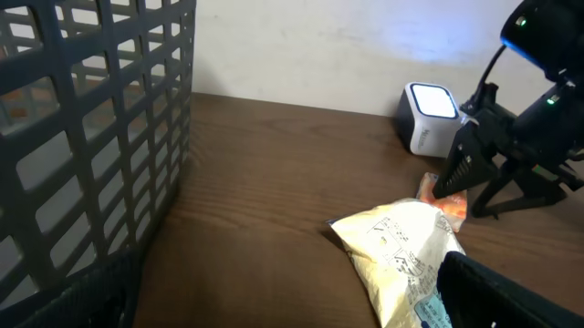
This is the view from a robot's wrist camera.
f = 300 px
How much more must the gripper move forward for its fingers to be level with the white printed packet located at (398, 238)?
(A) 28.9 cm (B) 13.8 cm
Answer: B
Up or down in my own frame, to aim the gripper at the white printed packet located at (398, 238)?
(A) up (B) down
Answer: B
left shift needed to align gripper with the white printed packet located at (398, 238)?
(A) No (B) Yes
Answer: A
